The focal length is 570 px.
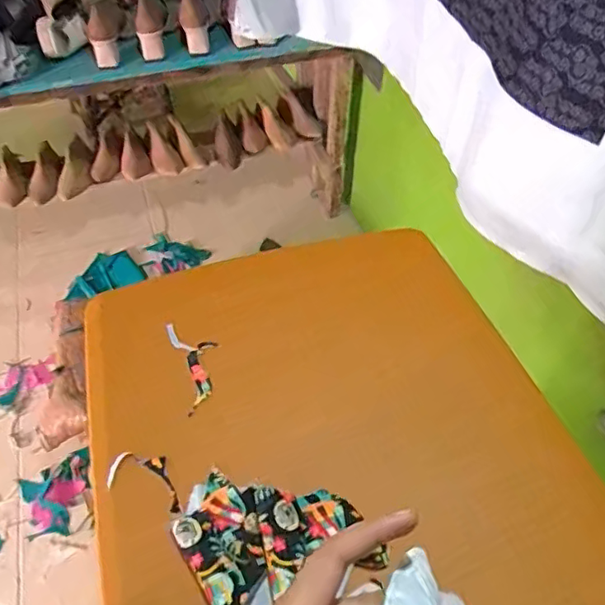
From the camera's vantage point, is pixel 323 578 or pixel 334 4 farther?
pixel 334 4

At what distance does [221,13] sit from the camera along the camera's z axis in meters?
1.262

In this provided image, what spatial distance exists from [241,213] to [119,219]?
1.196ft

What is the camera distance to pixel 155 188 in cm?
163.4

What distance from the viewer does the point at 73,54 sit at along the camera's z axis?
1249 millimetres

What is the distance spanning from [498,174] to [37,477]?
112.8 centimetres

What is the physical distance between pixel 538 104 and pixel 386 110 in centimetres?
76.4

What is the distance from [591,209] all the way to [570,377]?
1.178 feet

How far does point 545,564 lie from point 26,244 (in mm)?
1580

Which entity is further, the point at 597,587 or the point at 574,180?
the point at 574,180

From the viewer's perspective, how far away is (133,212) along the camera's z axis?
67.09 inches

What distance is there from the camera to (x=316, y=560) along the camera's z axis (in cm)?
25.6

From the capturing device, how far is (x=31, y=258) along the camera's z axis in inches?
65.78

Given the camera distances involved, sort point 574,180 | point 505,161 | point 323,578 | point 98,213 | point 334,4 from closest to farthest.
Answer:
point 323,578
point 574,180
point 505,161
point 334,4
point 98,213

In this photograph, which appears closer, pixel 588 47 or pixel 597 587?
pixel 597 587

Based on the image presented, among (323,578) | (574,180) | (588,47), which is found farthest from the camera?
(574,180)

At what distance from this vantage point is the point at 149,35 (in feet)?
4.029

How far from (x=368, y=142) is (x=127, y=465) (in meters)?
1.224

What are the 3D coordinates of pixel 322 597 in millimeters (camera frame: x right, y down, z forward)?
(9, 124, 248)

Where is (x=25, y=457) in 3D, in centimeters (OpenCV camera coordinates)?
(-61.6, 34.1, 131.1)

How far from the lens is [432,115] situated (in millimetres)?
1091

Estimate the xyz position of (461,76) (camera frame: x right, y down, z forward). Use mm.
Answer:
(275, -391, 965)

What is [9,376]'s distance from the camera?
4.718 feet
